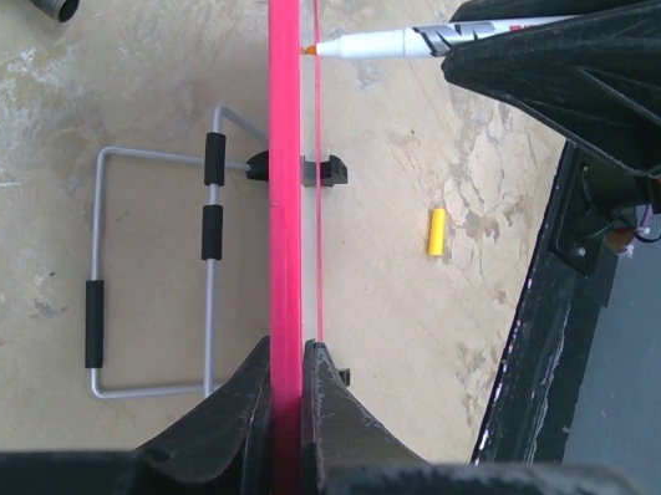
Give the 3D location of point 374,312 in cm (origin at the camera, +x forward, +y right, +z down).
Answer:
(42.9, 3.5, 5.3)

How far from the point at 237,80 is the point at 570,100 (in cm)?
26.5

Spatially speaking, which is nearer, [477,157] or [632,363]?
[477,157]

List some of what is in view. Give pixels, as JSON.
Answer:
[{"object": "wire stand", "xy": [162, 272]}]

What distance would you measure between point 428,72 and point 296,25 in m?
0.41

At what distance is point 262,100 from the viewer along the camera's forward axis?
39.2cm

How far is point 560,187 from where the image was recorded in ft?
1.88

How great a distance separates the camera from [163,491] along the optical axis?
0.04 meters

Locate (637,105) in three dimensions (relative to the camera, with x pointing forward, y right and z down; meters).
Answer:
(0.160, 0.092, -0.042)

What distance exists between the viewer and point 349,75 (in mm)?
438

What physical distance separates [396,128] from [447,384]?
22.6cm

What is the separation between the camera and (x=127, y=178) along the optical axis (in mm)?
335

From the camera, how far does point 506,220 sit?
525 millimetres

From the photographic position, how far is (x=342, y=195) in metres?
0.42

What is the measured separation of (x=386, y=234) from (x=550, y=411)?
258 millimetres

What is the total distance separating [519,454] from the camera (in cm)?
49.8

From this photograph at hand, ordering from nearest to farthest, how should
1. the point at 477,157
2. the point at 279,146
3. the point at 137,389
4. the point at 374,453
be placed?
the point at 374,453 → the point at 279,146 → the point at 137,389 → the point at 477,157

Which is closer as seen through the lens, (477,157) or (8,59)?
(8,59)
